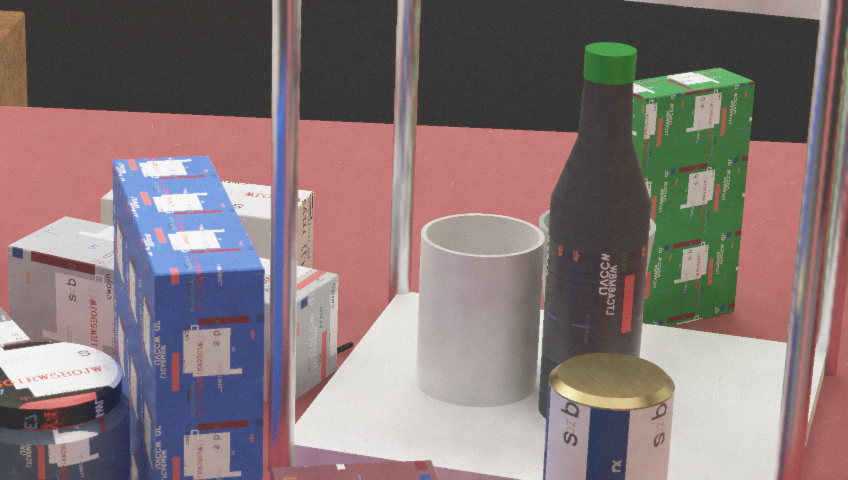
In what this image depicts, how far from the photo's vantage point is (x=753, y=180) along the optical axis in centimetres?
183.1

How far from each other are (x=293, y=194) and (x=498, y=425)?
0.205 meters

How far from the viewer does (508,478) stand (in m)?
1.263

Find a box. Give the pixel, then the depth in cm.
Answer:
(693, 189), 149.6 cm

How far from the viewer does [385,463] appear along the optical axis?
1218 millimetres

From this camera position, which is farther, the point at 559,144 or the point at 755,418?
the point at 559,144

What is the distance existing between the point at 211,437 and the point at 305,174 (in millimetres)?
735

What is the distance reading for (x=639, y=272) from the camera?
1301mm

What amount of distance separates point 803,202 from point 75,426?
1.301 feet

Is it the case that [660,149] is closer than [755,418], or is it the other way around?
[755,418]

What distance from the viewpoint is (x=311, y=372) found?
1.403m

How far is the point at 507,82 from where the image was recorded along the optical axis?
160.30 inches

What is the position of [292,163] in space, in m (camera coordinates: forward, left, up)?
(1.227, 0.074, 0.043)

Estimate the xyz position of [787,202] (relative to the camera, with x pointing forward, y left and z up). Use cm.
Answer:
(178.1, -29.6, 3.1)

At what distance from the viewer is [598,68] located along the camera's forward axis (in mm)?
1262

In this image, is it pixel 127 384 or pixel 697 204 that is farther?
pixel 697 204

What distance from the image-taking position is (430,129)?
1931 millimetres

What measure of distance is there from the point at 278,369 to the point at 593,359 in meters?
0.205
